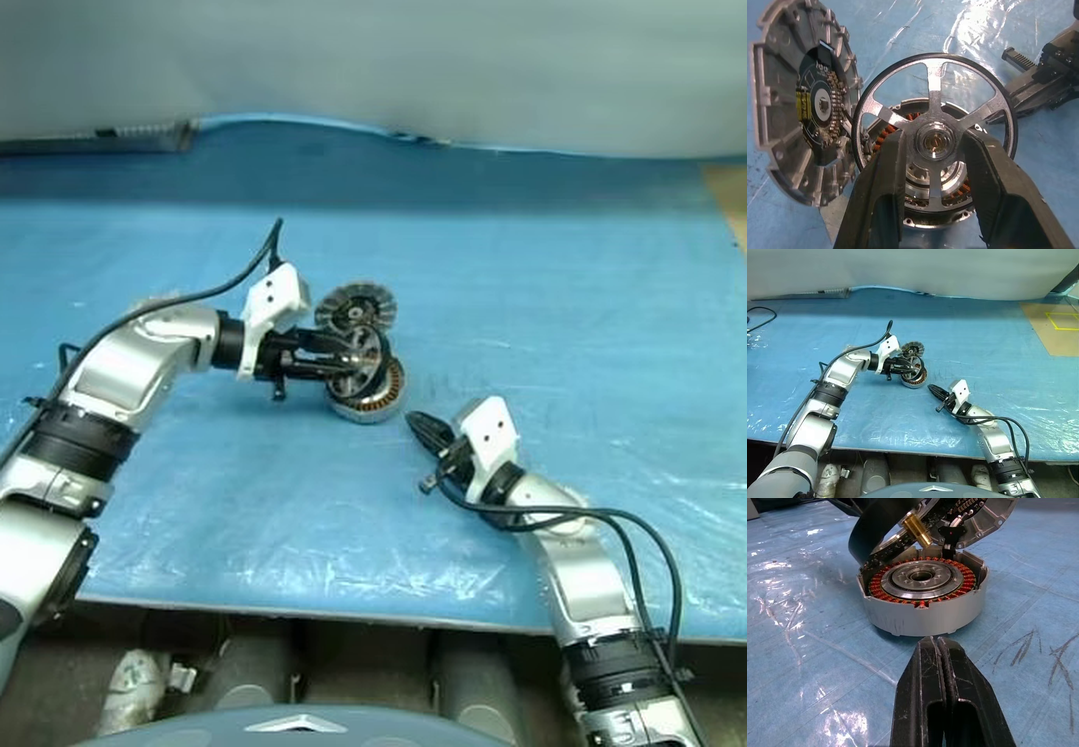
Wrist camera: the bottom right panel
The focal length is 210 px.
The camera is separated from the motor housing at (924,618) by 123 millimetres.
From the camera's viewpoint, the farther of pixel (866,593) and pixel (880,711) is pixel (866,593).
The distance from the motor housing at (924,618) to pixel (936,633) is 14 millimetres.
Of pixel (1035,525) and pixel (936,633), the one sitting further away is pixel (1035,525).
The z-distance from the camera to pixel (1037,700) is 102 millimetres.
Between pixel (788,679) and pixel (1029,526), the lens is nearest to pixel (788,679).
